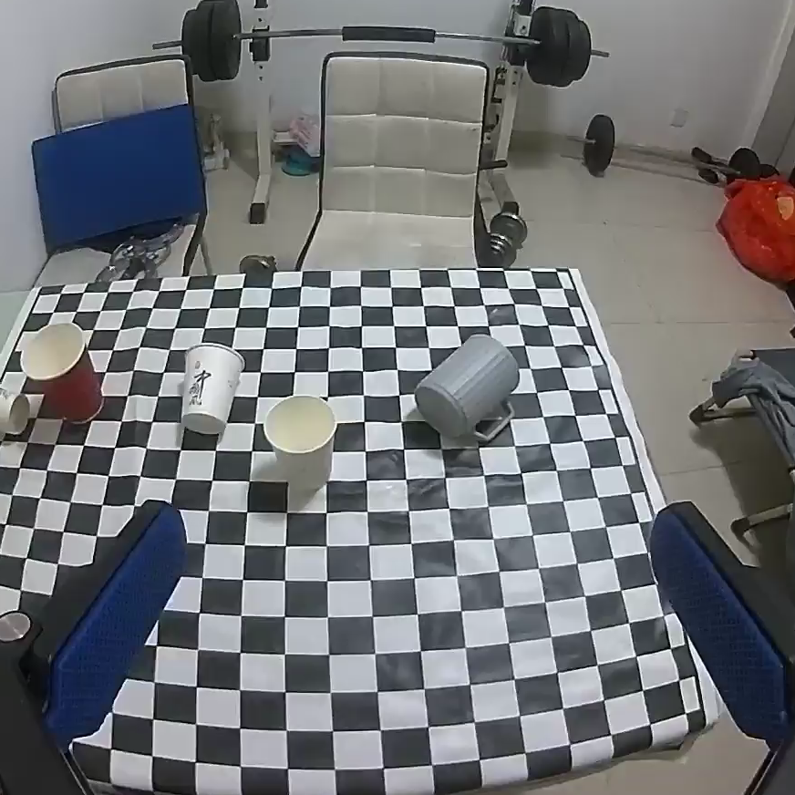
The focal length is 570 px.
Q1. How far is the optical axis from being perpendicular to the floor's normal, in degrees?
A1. 54

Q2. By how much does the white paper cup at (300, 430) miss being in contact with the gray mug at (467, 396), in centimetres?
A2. 11

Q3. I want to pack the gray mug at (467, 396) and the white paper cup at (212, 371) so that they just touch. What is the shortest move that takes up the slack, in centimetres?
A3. 21

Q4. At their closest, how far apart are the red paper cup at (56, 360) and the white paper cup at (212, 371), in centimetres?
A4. 11

